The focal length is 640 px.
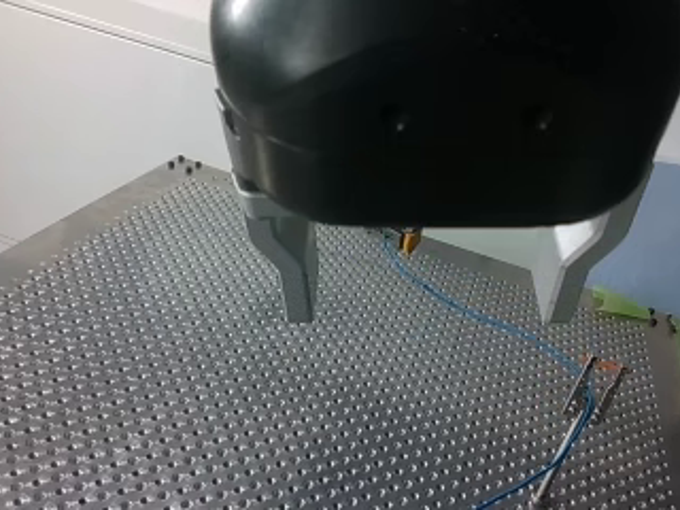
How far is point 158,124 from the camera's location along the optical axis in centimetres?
161.4

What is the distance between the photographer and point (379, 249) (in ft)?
3.10

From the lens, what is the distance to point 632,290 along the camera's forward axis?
101.6 centimetres

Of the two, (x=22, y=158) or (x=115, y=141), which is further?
(x=22, y=158)

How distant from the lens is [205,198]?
0.97m

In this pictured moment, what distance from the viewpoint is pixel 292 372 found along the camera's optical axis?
673 millimetres

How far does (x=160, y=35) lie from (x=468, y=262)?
980mm

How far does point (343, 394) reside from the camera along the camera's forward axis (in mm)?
659

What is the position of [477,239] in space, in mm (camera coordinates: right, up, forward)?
(311, 36, 1450)

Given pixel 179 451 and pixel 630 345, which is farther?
pixel 630 345

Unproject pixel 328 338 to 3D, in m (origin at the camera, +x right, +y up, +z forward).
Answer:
(-0.013, -0.096, 0.735)

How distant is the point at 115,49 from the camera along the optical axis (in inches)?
61.46

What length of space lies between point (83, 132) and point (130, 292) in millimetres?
1098

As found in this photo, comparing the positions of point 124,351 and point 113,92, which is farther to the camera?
point 113,92

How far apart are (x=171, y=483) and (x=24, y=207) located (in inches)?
62.16

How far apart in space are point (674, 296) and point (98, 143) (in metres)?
1.38

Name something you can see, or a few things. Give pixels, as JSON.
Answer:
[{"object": "clip post", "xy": [591, 383]}]

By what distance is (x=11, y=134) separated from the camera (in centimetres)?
178.2
